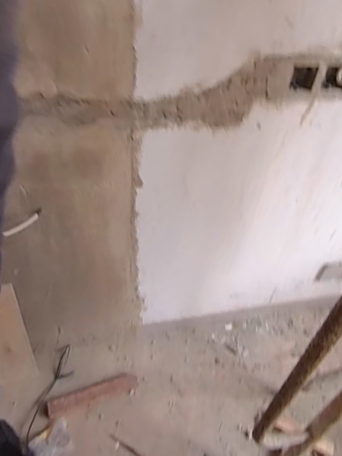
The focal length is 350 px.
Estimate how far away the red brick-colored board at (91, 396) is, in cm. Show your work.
Edges: (45, 411), (137, 378)
Physical size ≈ 37.5 cm
Size in the image = √((137 - 45)² + (411 - 378)²) = 98 px
Depth = focal length · physical size / size in the image = 350 · 37.5 / 98 = 133.9 cm
